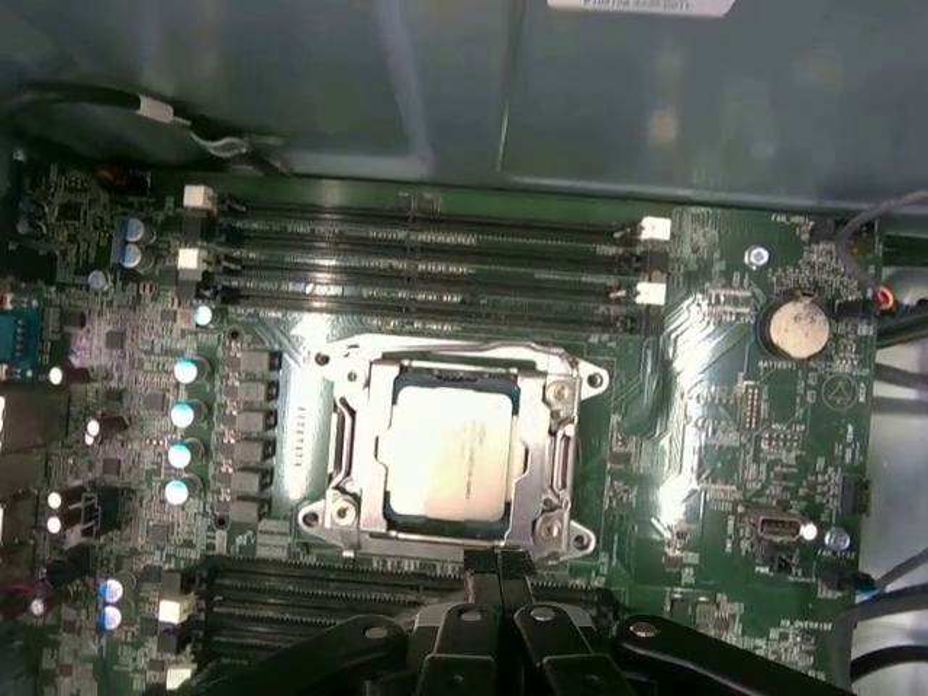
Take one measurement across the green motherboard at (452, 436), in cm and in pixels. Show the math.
Actual size ≈ 28.4 cm
Edges: (63, 429), (866, 445)
Size in the image = √((866 − 63)² + (445 − 429)²) = 803 px
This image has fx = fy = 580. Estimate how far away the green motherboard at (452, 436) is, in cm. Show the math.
Depth = focal length × actual size ÷ size in the image = 580 × 28.4 ÷ 803 = 20.5 cm
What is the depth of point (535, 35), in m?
0.107
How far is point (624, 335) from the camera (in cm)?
19.9
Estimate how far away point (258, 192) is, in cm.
20.1
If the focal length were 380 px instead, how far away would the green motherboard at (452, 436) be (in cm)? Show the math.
Depth = focal length × actual size ÷ size in the image = 380 × 28.4 ÷ 803 = 13.4 cm
